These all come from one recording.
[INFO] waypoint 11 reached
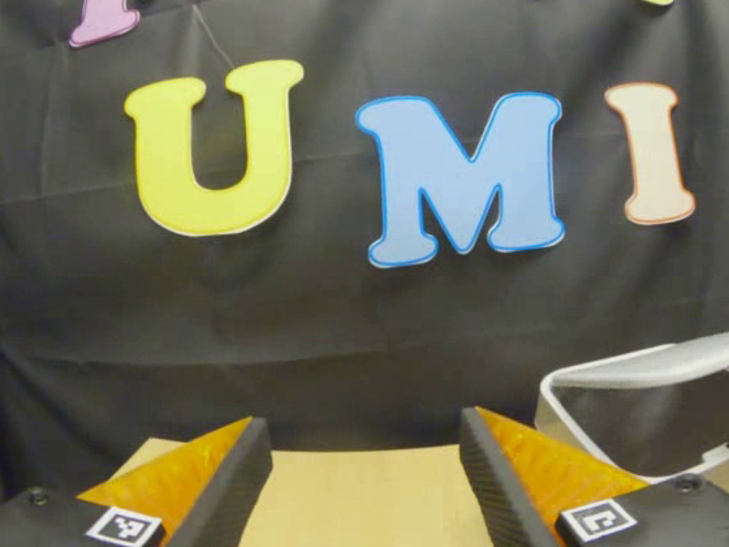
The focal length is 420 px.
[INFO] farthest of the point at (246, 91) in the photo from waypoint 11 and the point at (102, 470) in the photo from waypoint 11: the point at (102, 470) in the photo from waypoint 11
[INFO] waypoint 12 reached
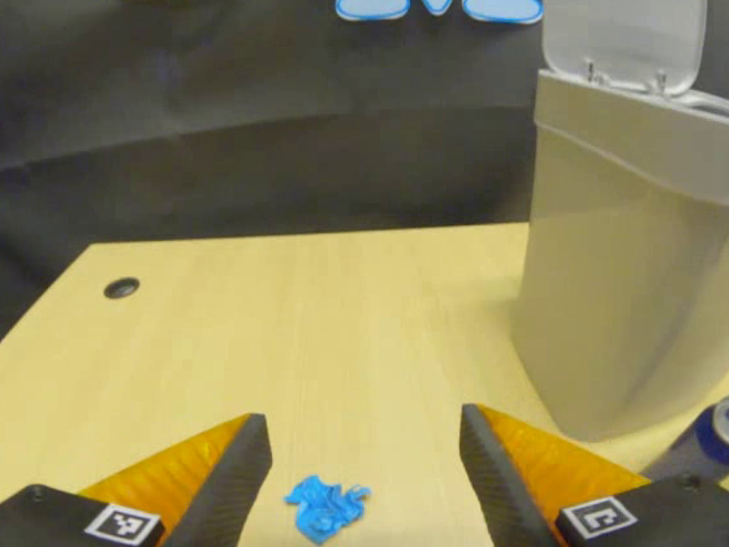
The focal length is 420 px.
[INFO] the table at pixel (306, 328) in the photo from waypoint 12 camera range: 43 cm
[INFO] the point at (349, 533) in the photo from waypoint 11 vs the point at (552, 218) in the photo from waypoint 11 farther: the point at (552, 218) in the photo from waypoint 11
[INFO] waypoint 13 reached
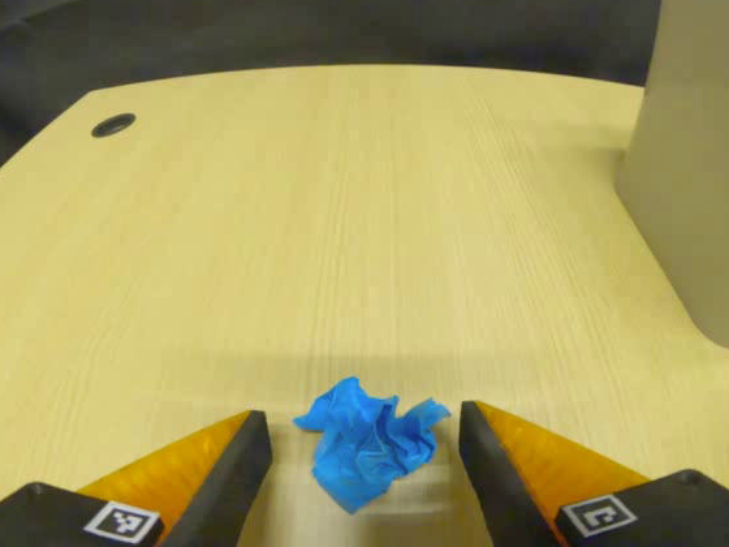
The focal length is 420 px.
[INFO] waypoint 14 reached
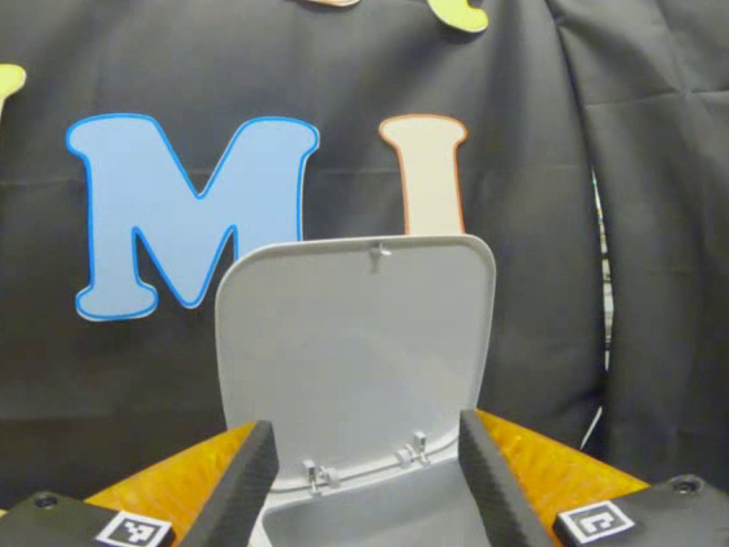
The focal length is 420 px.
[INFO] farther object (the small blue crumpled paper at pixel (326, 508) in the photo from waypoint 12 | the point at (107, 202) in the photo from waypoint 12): the point at (107, 202) in the photo from waypoint 12
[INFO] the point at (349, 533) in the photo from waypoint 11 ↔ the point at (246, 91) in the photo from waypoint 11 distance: 77 cm
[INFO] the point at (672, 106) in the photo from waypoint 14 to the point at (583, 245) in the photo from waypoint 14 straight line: 32 cm
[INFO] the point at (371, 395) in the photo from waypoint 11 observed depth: 68 cm
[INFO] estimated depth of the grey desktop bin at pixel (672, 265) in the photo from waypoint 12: 18 cm
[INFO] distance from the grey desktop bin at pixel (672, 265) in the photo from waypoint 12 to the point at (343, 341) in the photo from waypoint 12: 31 cm
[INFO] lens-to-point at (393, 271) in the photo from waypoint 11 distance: 65 cm
